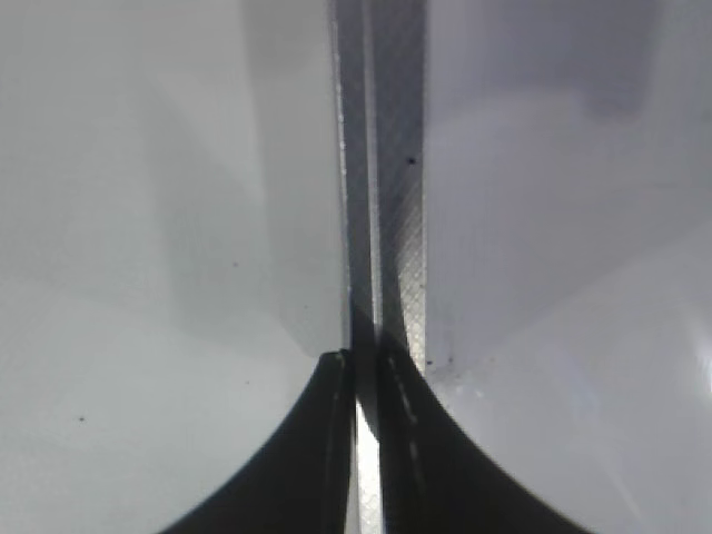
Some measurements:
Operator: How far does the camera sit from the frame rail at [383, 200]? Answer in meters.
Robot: around 0.117 meters
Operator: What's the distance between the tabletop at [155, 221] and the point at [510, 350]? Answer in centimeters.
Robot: around 8.9 centimeters
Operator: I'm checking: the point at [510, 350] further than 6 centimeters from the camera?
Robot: yes
